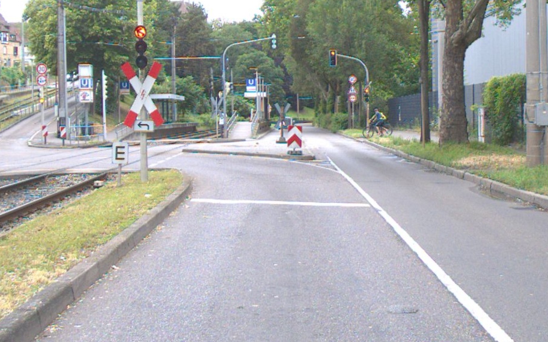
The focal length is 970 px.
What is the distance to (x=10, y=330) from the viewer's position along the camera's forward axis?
19.8 feet

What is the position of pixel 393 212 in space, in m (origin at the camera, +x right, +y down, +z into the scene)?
(1.85, 0.62, 15.03)

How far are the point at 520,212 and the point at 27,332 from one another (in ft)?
36.7

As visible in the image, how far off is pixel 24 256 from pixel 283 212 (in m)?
5.92

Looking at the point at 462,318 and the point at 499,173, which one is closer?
the point at 462,318

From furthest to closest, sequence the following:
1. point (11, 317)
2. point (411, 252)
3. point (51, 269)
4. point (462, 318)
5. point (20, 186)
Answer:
1. point (20, 186)
2. point (411, 252)
3. point (51, 269)
4. point (462, 318)
5. point (11, 317)

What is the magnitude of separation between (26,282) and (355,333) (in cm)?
273

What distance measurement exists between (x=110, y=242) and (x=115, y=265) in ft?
3.26

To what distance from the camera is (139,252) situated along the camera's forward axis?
10238 mm

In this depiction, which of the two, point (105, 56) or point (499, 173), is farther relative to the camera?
point (105, 56)

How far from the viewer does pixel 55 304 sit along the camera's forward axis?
6.97 metres

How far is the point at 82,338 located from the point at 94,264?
2.01 m

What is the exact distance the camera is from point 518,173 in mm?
20993

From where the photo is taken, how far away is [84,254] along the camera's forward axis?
9287 mm

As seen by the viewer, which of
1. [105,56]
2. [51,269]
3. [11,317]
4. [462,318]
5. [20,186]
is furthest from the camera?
[105,56]

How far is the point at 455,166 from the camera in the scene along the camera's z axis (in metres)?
27.0

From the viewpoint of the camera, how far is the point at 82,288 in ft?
25.4

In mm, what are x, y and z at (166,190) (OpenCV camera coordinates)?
(-1837, 314, 16707)

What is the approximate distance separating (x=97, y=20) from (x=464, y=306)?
64423 millimetres

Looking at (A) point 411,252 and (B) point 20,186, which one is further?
(B) point 20,186

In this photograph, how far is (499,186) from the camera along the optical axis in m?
20.8

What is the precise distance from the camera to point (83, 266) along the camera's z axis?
8.60m

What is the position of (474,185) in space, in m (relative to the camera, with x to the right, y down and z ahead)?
(4.56, 0.30, 21.99)
